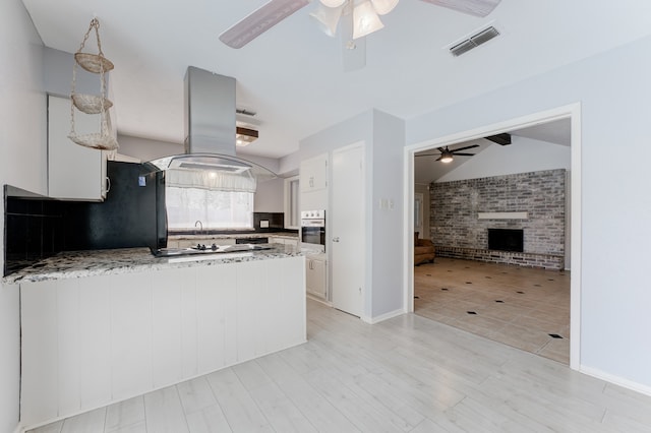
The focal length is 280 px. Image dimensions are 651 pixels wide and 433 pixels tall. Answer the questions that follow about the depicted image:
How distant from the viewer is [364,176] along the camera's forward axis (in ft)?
11.4

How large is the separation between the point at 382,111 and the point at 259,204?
11.7 ft

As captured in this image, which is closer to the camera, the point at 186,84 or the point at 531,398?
the point at 531,398

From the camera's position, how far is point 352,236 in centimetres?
366

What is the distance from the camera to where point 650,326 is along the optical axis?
2.01m

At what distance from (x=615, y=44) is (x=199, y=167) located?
347cm

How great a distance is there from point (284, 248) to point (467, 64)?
240cm

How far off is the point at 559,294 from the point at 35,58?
6.80 metres

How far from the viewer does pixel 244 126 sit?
4184 mm

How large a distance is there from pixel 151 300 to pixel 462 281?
540cm

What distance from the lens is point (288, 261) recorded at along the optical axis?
276 cm

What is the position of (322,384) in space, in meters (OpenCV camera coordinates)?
(-0.02, 1.27, 2.14)

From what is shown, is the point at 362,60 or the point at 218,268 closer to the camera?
the point at 362,60

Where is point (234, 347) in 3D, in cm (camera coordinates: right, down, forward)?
(-78, 112, 243)

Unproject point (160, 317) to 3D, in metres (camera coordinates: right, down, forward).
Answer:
(-1.23, 0.75, 2.10)

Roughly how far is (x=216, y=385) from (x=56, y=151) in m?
2.19

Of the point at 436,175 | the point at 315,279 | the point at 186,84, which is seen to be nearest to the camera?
the point at 186,84

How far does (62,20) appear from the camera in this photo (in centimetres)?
189

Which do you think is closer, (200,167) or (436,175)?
(200,167)

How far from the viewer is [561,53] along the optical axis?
222 centimetres

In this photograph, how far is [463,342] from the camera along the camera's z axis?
9.48ft

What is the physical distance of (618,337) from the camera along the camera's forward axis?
214cm

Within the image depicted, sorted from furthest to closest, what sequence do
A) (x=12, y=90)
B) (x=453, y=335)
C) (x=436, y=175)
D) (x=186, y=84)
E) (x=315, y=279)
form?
1. (x=436, y=175)
2. (x=315, y=279)
3. (x=453, y=335)
4. (x=186, y=84)
5. (x=12, y=90)
